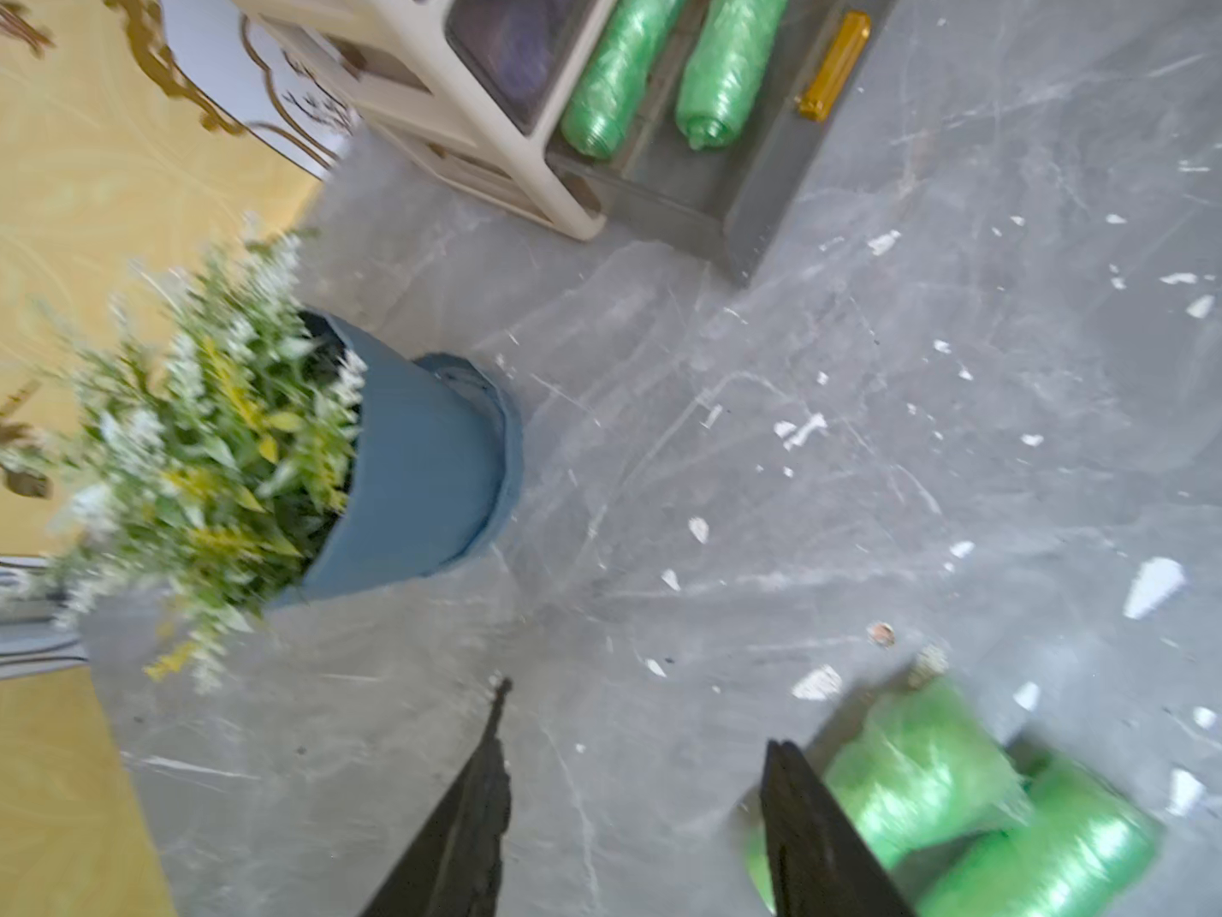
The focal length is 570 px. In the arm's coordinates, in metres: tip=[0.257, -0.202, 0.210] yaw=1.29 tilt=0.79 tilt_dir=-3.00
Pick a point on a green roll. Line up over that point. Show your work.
Green roll: at (1040, 879)
Spot straight below the gripper: (789, 652)
Offset right in the picture ≈ 0.085 m
Offset up in the picture ≈ -0.066 m
Picture right, in the arm's axes = (cos(yaw), sin(yaw)) = (cos(1.29), sin(1.29)) = (0.277, 0.961)
Picture up, in the arm's axes = (-sin(yaw), cos(yaw)) = (-0.961, 0.277)
Move = offset right × picture right + offset up × picture up = 0.085 × (0.277, 0.961) + (-0.066) × (-0.961, 0.277) = (0.087, 0.063) m
New position = tip + move = (0.257, -0.202) + (0.087, 0.063) = (0.344, -0.139) m
Length of the move = √(0.087² + 0.063²) = 0.107 m
Lined up already (within 0.02 m)? 0.107 ≥ 0.02, so no
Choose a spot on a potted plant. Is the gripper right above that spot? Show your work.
Potted plant: at (281, 461)
Spot straight below the gripper: (789, 652)
Offset right in the picture ≈ -0.157 m
Offset up in the picture ≈ 0.072 m
Picture right, in the arm's axes = (cos(yaw), sin(yaw)) = (cos(1.29), sin(1.29)) = (0.277, 0.961)
Picture up, in the arm's axes = (-sin(yaw), cos(yaw)) = (-0.961, 0.277)
Move = offset right × picture right + offset up × picture up = -0.157 × (0.277, 0.961) + 0.072 × (-0.961, 0.277) = (-0.113, -0.131) m
New position = tip + move = (0.257, -0.202) + (-0.113, -0.131) = (0.144, -0.333) m
Length of the move = √((-0.113)² + (-0.131)²) = 0.173 m
Lined up (within 0.02 m)? 0.173 ≥ 0.02, so no
